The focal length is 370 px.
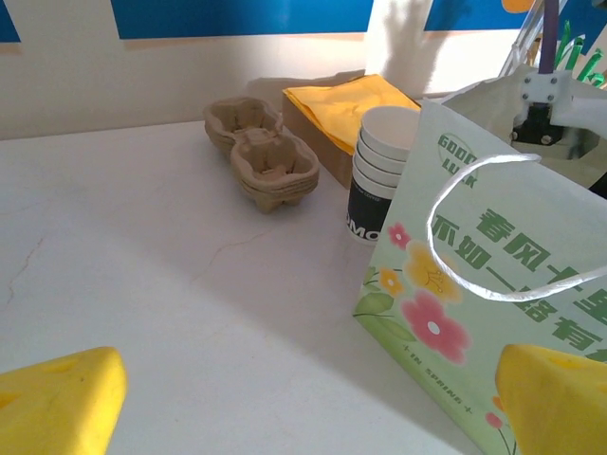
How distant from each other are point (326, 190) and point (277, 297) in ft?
0.658

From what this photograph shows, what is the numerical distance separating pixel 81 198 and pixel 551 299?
0.528 meters

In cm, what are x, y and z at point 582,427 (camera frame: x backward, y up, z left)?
(-6.7, -3.6, -5.0)

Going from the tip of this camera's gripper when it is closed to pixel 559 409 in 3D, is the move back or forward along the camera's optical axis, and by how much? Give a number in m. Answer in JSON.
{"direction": "back", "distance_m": 0.021}

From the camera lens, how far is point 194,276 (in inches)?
16.85

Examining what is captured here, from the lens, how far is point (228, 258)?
451mm

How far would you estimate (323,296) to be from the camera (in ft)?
1.404

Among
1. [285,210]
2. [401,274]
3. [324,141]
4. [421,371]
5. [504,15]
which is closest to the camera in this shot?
[401,274]

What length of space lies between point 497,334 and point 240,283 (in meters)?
0.269

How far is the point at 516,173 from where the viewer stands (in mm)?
191

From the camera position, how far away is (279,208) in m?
0.520

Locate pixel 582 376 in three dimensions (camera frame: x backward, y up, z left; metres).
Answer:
(-0.072, -0.029, -0.054)

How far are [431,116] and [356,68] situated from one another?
1.812 ft

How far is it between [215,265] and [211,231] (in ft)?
0.181

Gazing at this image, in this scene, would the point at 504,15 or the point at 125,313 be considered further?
the point at 504,15

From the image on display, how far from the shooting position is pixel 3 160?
0.529 meters

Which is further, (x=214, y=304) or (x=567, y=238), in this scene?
(x=214, y=304)

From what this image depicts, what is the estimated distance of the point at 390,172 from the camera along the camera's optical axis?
1.281 feet

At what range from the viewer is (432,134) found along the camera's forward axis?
0.233 metres

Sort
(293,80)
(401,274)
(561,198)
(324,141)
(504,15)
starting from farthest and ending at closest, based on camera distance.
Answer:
(504,15)
(293,80)
(324,141)
(401,274)
(561,198)

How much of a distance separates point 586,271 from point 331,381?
24.7 centimetres

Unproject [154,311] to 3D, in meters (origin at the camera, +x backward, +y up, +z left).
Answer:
(-0.393, -0.089, 0.159)

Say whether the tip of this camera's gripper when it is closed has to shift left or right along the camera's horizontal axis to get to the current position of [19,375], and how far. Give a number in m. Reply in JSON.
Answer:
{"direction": "left", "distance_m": 0.060}

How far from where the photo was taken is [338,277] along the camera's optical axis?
44.9 cm

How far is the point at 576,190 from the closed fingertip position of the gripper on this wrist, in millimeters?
161

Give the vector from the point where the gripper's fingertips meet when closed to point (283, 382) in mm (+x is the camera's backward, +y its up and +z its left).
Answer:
(-263, -114, 22)
